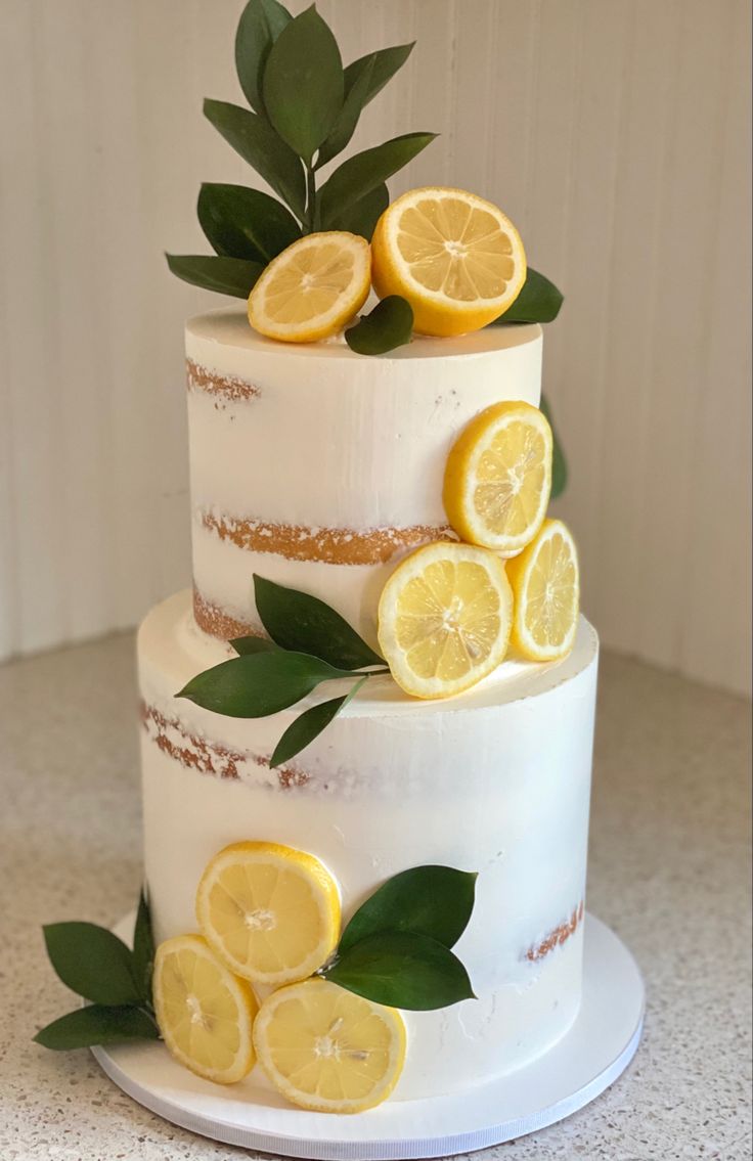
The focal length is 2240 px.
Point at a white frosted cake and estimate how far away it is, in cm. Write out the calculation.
Pixel: (388, 751)
Endpoints: (242, 316), (487, 1076)
Size in the image = sqrt((487 - 242)^2 + (1076 - 316)^2) = 799 px
Real size ≈ 32.1 cm
Distance from the camera = focal length * real size / size in the image = 2240 * 32.1 / 799 = 90.0 cm
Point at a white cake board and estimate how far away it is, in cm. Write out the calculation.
Pixel: (408, 1119)
Endpoints: (125, 1091), (635, 1045)
Size in the image = sqrt((635 - 125)^2 + (1091 - 1045)^2) = 512 px
Real size ≈ 21.2 cm
Distance from the camera = focal length * real size / size in the image = 2240 * 21.2 / 512 = 92.8 cm
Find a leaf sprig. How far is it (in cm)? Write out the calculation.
Pixel: (288, 665)
Endpoints: (211, 710), (354, 630)
Size in the image = sqrt((354 - 211)^2 + (710 - 630)^2) = 164 px
Real size ≈ 6.4 cm
Distance from the camera = focal length * real size / size in the image = 2240 * 6.4 / 164 = 87.4 cm
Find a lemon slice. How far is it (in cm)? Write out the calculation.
Pixel: (445, 619)
Endpoints: (419, 697), (469, 544)
Size in the image = sqrt((469 - 419)^2 + (697 - 544)^2) = 161 px
Real size ≈ 6.3 cm
Distance from the camera = focal length * real size / size in the image = 2240 * 6.3 / 161 = 87.7 cm
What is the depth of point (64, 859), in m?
1.17
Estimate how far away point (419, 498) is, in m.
0.89
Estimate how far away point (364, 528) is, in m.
0.88
